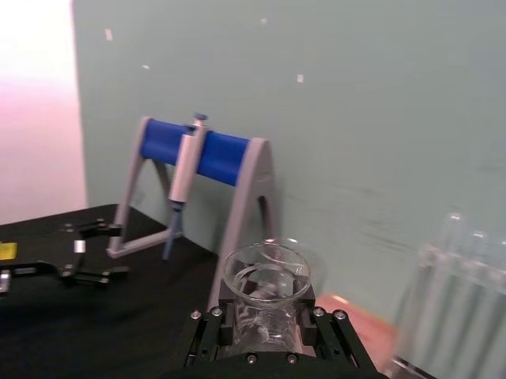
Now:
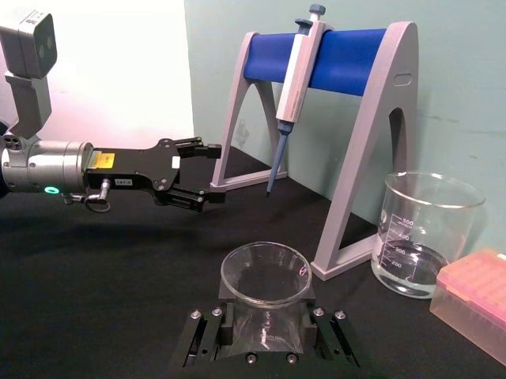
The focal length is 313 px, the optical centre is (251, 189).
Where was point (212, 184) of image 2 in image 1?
[110, 251]
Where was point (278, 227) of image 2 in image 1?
[175, 288]
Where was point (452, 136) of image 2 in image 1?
[302, 210]
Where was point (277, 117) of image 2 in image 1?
[170, 197]
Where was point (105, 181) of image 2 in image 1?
[5, 272]
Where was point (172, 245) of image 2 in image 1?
[72, 320]
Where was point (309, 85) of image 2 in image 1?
[197, 172]
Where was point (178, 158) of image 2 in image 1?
[81, 242]
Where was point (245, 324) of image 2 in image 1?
moved
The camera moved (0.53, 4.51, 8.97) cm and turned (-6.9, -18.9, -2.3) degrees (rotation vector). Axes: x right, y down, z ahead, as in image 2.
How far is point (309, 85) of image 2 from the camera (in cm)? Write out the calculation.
Same point in image 1: (197, 172)
Lens distortion: small
Corrected for the turn = (197, 172) rotated by (6.9, 18.9, 2.3) degrees = (303, 133)
Shift in y = 133 − 85 = 48 px
Pixels from centre = 133 − 189 = -56 px
Depth = (focal length × move down − pixels from centre × move ahead) ÷ shift = (313 × 4.51 − (-56) × 8.97) ÷ 48 = (1411.63 − (-502.32)) ÷ 48 = 1913.95 ÷ 48 = 39.9 cm
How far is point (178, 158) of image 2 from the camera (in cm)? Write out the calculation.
Same point in image 1: (81, 242)
Lens distortion: small
Corrected for the turn = (81, 242) rotated by (6.9, 18.9, 2.3) degrees = (198, 196)
Shift in y = 196 − 158 = 38 px
Pixels from centre = 196 − 189 = 7 px
Depth = (focal length × move down − pixels from centre × move ahead) ÷ shift = (313 × 4.51 − 7 × 8.97) ÷ 38 = (1411.63 − 62.79) ÷ 38 = 1348.84 ÷ 38 = 35.5 cm
